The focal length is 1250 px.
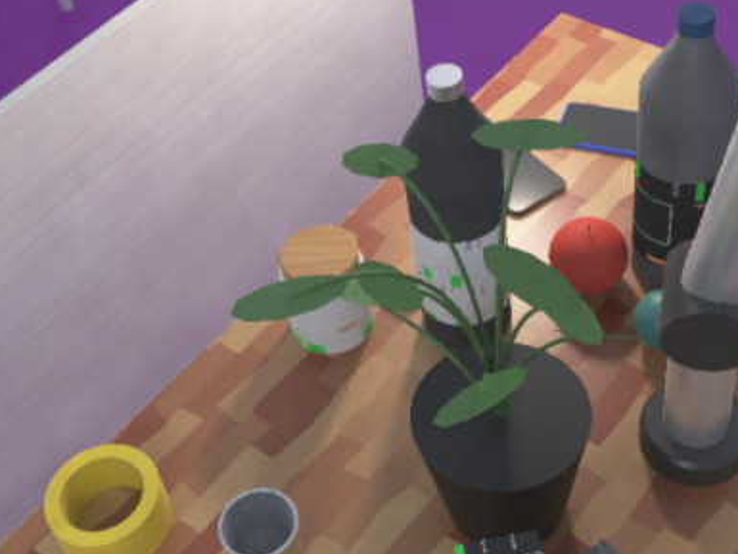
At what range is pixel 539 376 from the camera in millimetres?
1035

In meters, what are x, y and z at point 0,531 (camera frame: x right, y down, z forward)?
(-0.454, 0.315, 1.545)

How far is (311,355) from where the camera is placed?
4.087ft

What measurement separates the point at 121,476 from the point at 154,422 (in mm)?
74

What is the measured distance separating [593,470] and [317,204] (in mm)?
768

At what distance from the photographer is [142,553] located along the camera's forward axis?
110.6 centimetres

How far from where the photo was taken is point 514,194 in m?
1.349

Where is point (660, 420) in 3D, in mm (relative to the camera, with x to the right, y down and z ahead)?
(254, 125, 1108)

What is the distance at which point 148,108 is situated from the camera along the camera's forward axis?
142.8 cm

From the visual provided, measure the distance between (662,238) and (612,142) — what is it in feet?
0.742

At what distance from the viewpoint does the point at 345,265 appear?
1.173 meters

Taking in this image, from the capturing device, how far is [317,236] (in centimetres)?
120.2

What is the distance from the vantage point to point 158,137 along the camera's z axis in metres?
1.462

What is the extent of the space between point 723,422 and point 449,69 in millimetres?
376
